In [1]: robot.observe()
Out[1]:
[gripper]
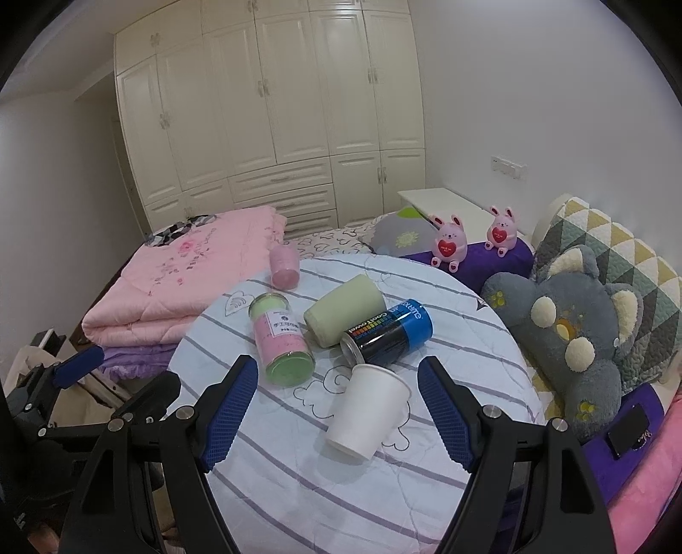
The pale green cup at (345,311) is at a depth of 0.353 m.
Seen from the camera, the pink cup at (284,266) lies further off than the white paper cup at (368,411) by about 0.248 m.
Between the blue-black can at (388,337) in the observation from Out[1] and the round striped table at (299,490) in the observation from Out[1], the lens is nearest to the round striped table.
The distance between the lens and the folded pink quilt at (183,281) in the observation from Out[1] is 0.886 m.
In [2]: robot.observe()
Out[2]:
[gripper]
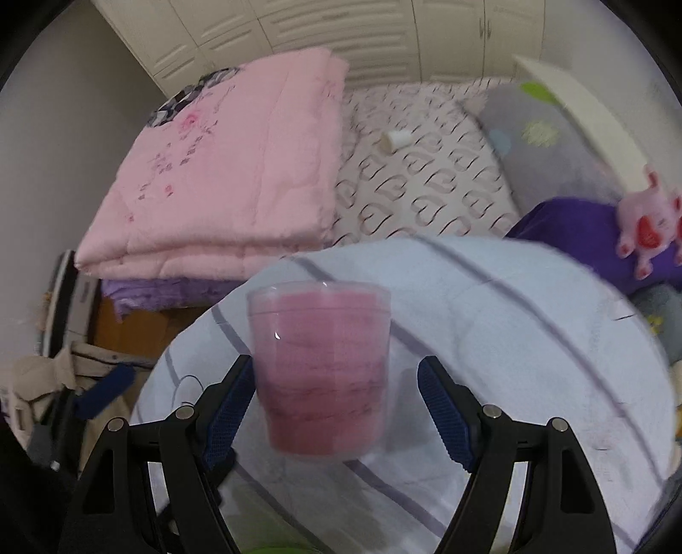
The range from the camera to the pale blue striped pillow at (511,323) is 0.132 m.
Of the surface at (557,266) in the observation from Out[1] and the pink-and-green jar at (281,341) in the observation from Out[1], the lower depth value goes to the pink-and-green jar at (281,341) in the observation from Out[1].
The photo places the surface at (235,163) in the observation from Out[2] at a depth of 0.516 m.
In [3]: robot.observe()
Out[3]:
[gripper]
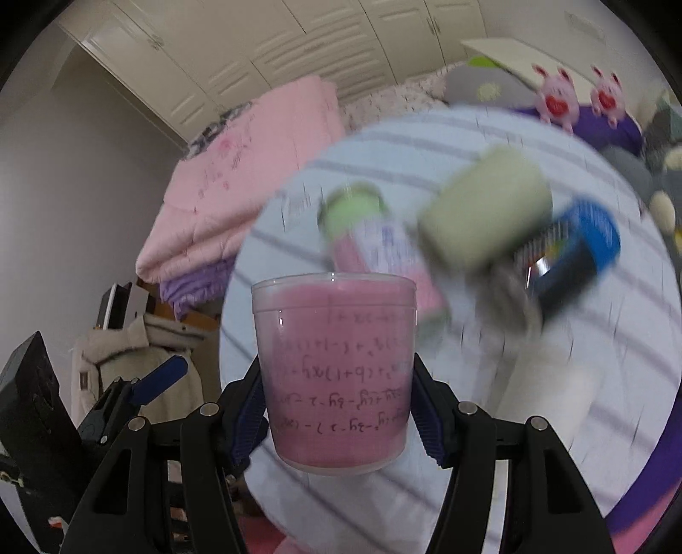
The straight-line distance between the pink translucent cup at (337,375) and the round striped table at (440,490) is 0.165 m.
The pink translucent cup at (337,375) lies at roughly 0.078 m from the camera.
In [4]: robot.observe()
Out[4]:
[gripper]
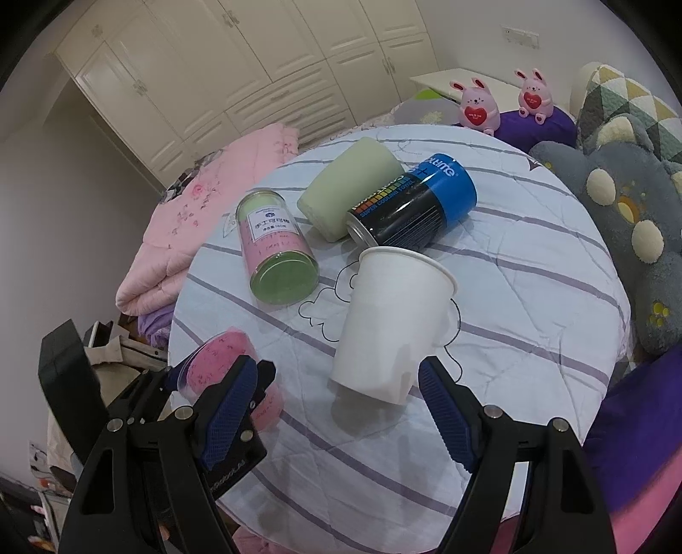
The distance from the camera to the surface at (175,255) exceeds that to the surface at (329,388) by 0.610 m.
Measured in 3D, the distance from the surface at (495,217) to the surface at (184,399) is 0.378 m.
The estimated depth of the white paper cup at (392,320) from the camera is 0.145 m.
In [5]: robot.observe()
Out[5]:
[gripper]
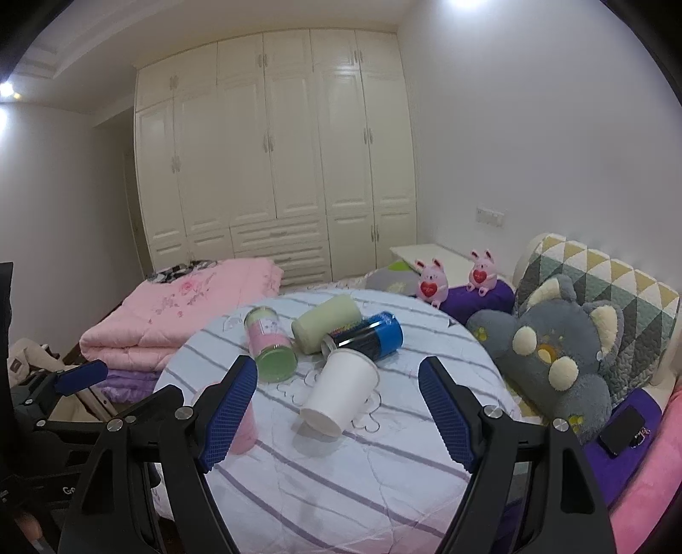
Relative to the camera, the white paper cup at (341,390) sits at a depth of 0.266 m.
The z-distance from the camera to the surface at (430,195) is 1.849 m.
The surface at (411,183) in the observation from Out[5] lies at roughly 2.049 m from the camera.
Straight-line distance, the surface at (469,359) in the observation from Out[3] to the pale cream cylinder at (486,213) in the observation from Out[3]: 0.111 m.
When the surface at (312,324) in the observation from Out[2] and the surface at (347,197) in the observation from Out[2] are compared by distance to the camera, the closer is the surface at (312,324) in the observation from Out[2].
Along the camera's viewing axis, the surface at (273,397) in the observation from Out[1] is 0.315 m out.
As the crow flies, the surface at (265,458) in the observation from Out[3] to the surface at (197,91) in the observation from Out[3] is 2.035 m.
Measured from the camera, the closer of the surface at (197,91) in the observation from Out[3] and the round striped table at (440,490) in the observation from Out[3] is the round striped table at (440,490) in the observation from Out[3].
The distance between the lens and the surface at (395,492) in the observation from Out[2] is 0.116 m.
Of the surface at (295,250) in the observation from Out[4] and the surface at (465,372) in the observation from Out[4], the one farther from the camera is the surface at (295,250) in the observation from Out[4].
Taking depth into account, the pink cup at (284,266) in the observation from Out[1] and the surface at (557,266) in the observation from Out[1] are 0.782 m apart.
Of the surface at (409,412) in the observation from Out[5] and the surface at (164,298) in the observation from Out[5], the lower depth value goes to the surface at (409,412) in the observation from Out[5].
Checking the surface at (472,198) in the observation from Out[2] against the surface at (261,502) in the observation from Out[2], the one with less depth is the surface at (261,502) in the observation from Out[2].
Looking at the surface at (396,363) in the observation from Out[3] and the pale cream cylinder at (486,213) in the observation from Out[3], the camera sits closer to the surface at (396,363) in the observation from Out[3].
